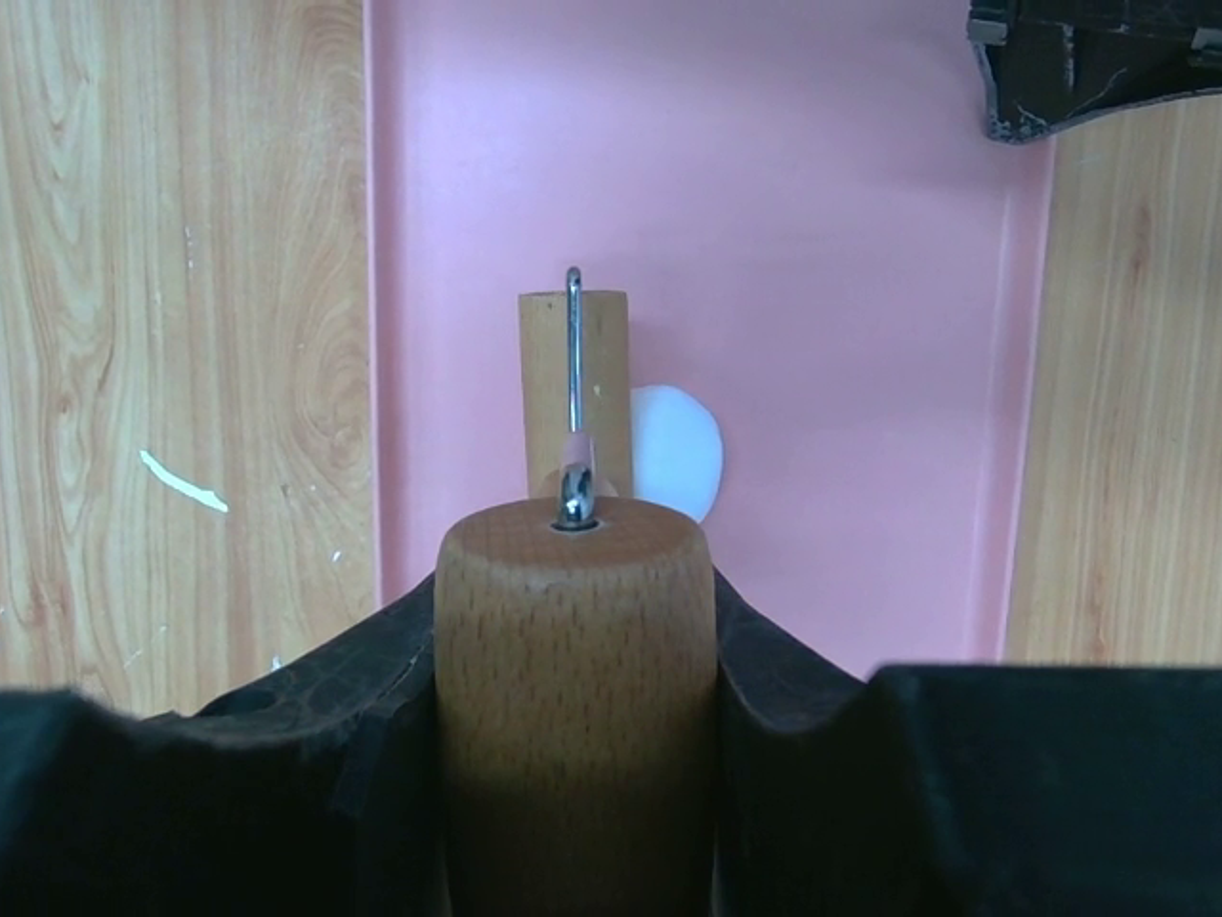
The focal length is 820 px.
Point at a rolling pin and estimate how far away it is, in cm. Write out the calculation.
Location: (575, 572)
Edge pixels: (436, 593), (713, 593)
Apparent size = 713 − 436 = 277 px
Physical size ≈ 2.9 cm
Distance from the camera = focal length × physical size ÷ apparent size = 820 × 2.9 ÷ 277 = 8.6 cm
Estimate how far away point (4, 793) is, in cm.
3.0
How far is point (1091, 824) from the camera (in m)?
0.03
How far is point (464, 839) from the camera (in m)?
0.09
